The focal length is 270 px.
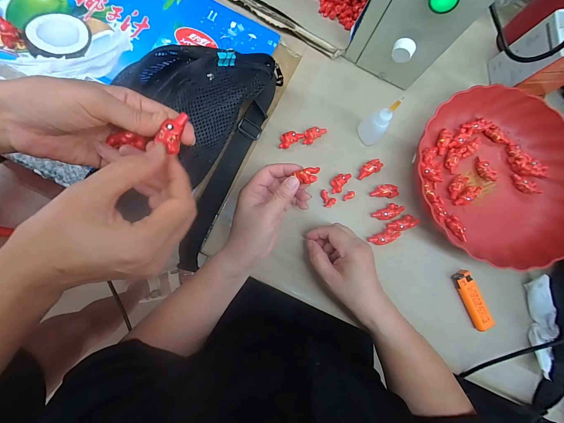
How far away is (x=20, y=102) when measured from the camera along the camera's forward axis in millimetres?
181

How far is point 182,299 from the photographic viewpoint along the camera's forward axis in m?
0.31

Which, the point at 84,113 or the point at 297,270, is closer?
the point at 84,113

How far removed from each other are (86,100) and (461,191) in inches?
17.07

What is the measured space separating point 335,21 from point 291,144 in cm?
19.4

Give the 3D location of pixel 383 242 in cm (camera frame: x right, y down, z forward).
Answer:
(13.6, 4.2, 35.6)

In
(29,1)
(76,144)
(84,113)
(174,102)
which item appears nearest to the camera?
(84,113)

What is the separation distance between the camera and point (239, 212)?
0.30m

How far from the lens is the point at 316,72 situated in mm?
392

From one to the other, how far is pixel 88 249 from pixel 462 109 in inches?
18.54

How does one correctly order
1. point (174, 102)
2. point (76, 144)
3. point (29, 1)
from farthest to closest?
point (29, 1) > point (174, 102) > point (76, 144)

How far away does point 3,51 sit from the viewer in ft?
1.12

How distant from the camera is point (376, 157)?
38.1cm

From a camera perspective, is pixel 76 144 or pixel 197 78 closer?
pixel 76 144

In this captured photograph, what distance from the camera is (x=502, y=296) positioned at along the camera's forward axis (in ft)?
1.23

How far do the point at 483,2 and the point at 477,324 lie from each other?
37.9 cm

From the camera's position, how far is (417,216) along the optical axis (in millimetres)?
378

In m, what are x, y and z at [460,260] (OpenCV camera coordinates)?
(0.247, 0.068, 0.368)

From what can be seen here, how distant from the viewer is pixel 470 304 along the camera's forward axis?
0.36m

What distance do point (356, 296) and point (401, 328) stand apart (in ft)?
0.25

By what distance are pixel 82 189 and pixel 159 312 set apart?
0.21 m

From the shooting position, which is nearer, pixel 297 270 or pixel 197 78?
pixel 197 78

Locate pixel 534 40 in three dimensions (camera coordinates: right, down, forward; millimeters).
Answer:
(336, -227, 352)
